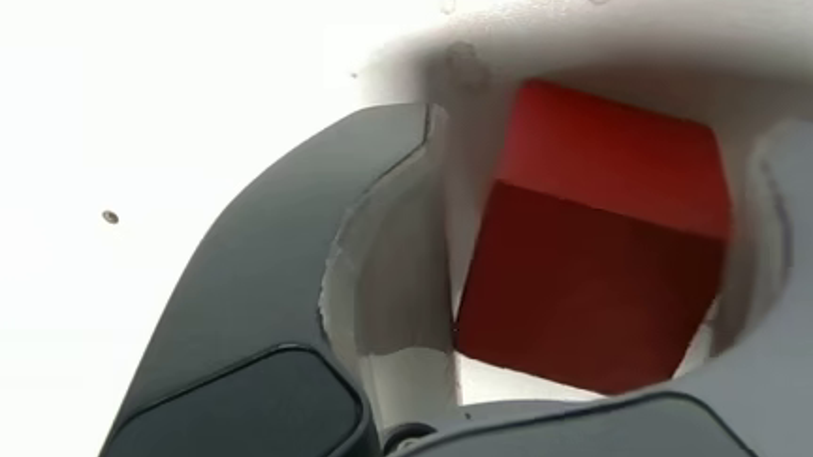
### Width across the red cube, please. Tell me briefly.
About 3.7 cm across.

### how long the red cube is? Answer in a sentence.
That's around 5.3 cm.

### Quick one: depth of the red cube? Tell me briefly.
Estimated at 11.7 cm.

